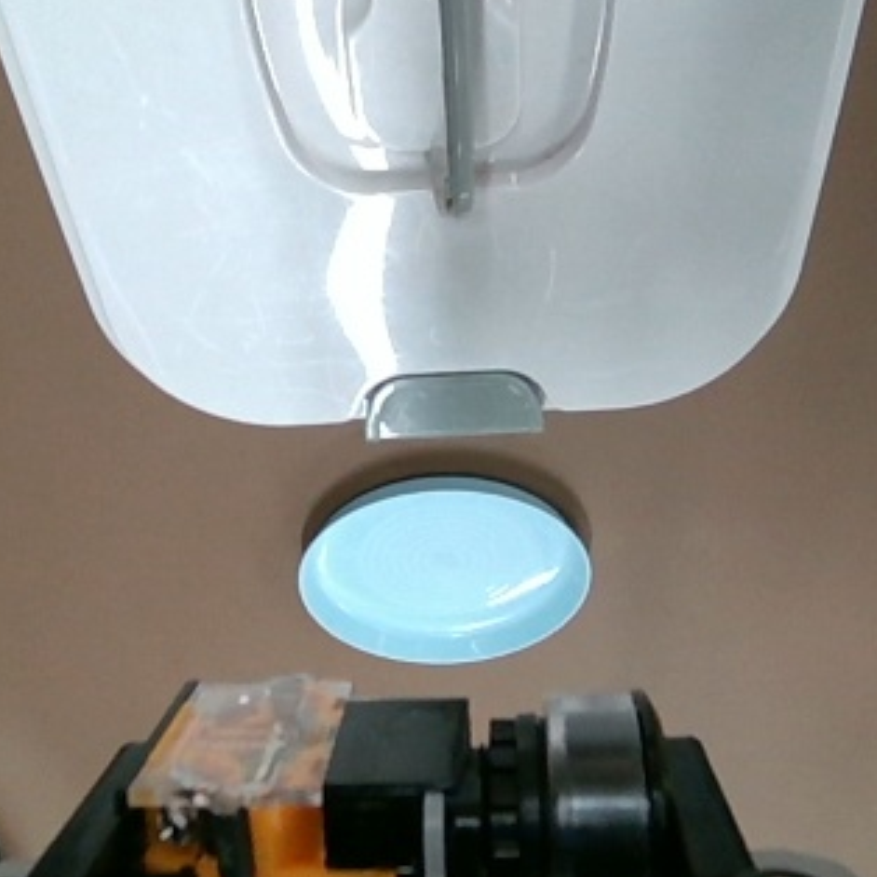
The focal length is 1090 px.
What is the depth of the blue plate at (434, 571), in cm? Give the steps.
Physical span ≈ 18.8 cm
Edge pixels: (300, 571), (590, 571)
Span in the image = 590 - 300 = 290 px
Distance from the camera = focal length * physical span / span in the image = 1090 * 18.8 / 290 = 70.7 cm
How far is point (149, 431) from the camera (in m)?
0.616
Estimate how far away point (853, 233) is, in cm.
54.0
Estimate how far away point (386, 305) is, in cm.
36.1
